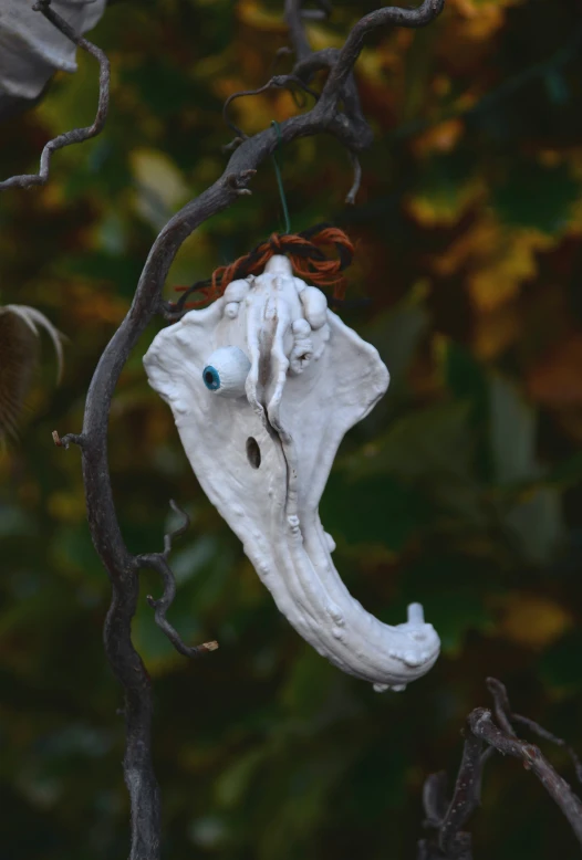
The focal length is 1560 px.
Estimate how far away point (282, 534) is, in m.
0.514
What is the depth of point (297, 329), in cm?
51.1
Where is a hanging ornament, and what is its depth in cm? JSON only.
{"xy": [283, 440], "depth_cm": 50.3}
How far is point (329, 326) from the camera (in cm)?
52.5
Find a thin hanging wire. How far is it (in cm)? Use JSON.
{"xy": [280, 177], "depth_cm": 55.1}
